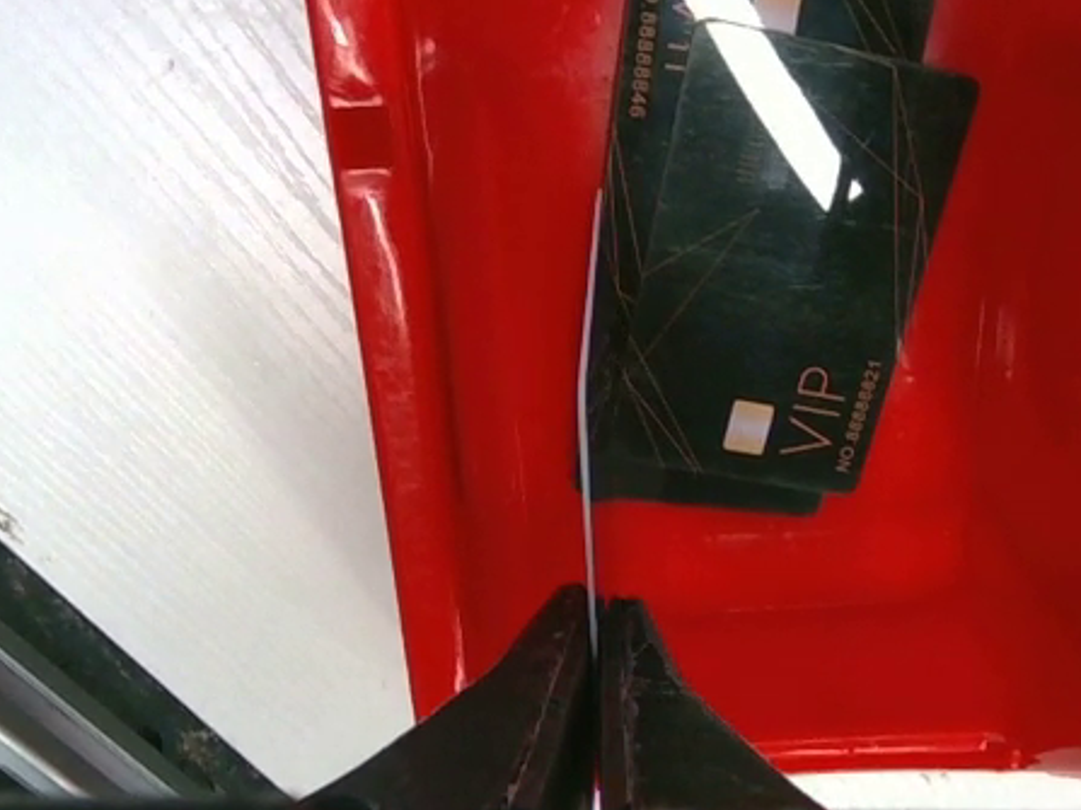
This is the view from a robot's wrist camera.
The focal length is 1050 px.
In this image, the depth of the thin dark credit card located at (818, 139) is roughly 7.6 inches.
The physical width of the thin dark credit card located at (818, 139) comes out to 2.1 inches.
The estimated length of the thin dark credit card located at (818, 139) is 3.3 inches.
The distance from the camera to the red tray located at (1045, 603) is 7.9 inches.
